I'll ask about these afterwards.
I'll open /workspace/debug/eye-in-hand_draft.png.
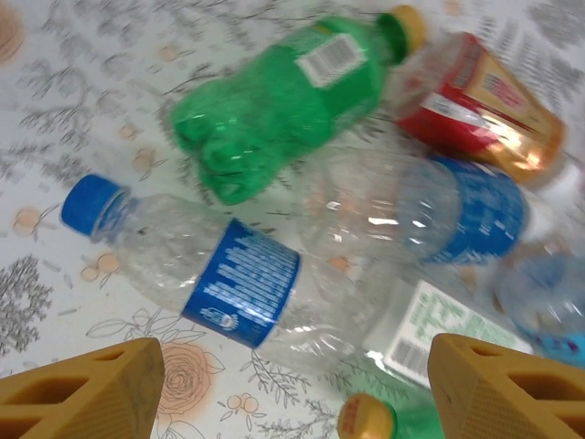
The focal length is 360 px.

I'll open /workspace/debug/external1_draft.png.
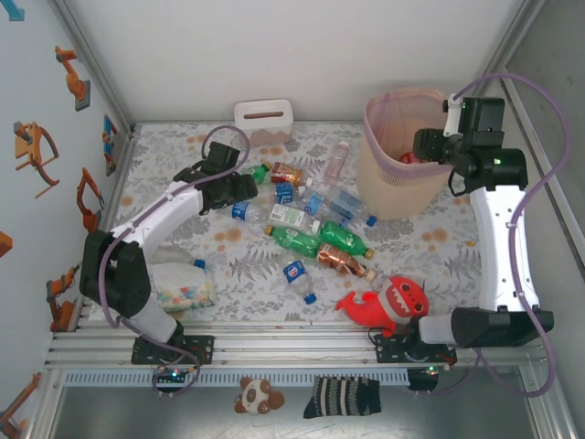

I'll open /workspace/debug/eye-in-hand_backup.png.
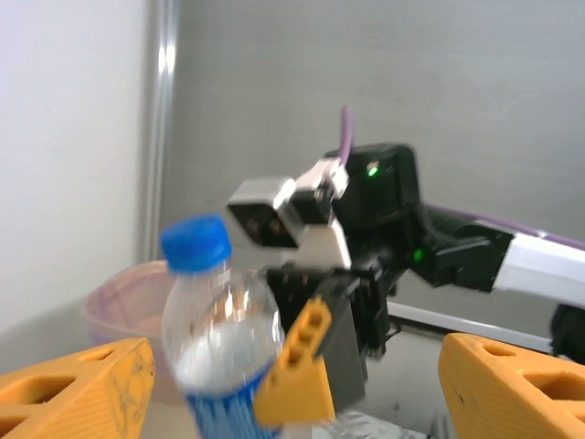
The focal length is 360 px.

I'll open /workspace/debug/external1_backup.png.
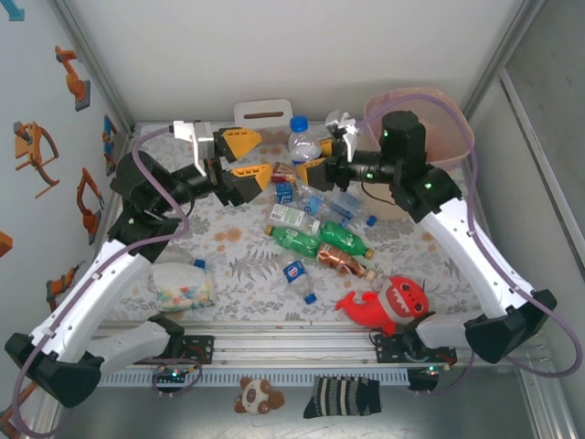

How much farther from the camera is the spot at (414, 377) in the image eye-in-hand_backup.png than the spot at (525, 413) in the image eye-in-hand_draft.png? 31.4 inches
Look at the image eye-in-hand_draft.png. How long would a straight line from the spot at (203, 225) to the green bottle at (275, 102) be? 2.7 inches
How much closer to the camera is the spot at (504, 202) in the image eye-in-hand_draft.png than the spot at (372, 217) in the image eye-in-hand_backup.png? 3.3 inches
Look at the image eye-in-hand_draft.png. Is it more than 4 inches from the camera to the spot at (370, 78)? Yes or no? yes
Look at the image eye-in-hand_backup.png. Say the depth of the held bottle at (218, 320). 6.3 inches
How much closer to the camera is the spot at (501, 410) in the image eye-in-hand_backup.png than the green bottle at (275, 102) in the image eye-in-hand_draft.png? 4.2 inches
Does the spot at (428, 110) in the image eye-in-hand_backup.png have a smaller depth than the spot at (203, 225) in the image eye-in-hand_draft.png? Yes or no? no
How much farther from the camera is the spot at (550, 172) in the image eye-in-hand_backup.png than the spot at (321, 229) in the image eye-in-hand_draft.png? 19.2 inches
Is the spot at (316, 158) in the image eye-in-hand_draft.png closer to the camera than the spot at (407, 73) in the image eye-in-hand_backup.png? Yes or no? yes
